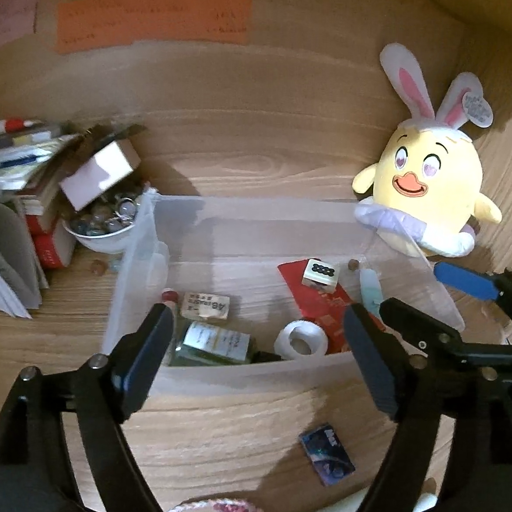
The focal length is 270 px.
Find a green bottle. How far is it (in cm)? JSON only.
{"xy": [215, 344], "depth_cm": 16.8}
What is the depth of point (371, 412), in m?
0.177
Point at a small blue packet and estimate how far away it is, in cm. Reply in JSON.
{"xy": [327, 453], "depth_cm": 14.4}
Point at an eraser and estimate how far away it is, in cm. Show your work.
Position in the image: (205, 306)
Edges: (180, 305), (229, 309)
Apparent size = sqrt((229 - 180)^2 + (309 - 305)^2) = 49 px
Physical size: about 4.3 cm
Distance = focal length * physical size / apparent size = 270 * 4.3 / 49 = 23.7 cm
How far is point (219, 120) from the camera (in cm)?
28.5
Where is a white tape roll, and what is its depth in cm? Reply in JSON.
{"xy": [301, 339], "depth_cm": 20.8}
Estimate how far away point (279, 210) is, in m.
0.256
